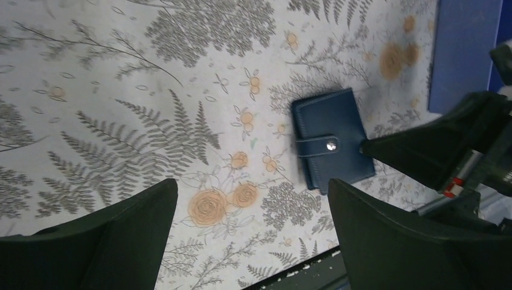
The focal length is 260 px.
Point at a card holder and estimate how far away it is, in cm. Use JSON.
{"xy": [328, 125], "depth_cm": 28.2}
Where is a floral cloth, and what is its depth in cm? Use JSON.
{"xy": [150, 86], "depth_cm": 21.8}
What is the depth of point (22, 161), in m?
0.191
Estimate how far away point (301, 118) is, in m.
0.275
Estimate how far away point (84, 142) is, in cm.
20.6
